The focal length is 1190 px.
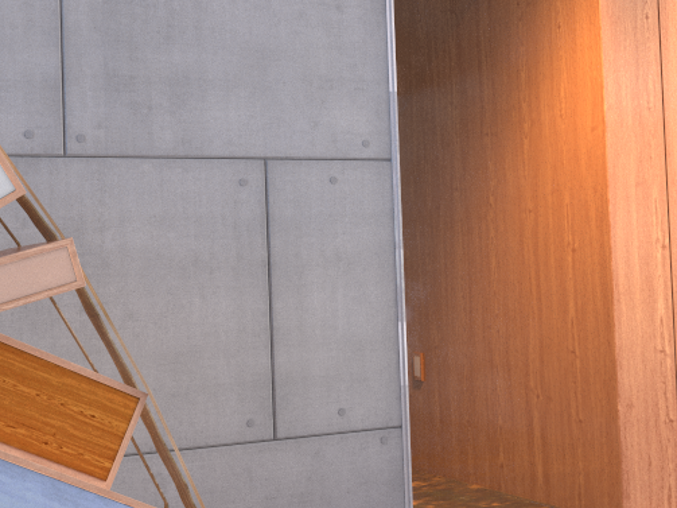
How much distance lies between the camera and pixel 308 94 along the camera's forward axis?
3.03m

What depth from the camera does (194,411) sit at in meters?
2.86

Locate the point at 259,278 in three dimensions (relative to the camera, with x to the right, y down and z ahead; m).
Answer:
(-0.20, 0.06, 2.95)

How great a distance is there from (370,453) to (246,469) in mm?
342

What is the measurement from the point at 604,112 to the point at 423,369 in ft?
5.24

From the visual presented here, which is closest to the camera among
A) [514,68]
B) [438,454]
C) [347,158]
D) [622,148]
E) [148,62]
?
[148,62]

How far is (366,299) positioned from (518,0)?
6.16ft

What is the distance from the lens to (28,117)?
271 centimetres

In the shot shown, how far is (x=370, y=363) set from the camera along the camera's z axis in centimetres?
308

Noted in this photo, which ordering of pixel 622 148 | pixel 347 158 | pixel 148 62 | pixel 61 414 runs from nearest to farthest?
pixel 61 414
pixel 148 62
pixel 347 158
pixel 622 148

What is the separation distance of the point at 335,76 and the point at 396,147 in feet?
0.81

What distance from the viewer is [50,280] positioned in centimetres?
194

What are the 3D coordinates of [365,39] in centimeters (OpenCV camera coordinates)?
(7, -56, 310)

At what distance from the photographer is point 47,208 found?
2.72m

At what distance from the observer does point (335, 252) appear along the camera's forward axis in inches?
120

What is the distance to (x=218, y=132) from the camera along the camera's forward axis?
2.91 meters

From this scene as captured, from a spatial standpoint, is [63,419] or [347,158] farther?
[347,158]

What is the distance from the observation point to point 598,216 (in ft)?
13.5

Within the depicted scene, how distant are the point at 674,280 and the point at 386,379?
60.2 inches

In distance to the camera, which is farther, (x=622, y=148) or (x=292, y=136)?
(x=622, y=148)

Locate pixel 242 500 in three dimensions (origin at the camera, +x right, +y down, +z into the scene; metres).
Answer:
(-0.23, 0.60, 2.91)

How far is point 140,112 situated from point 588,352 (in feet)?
6.65

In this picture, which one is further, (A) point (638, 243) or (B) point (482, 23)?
(B) point (482, 23)
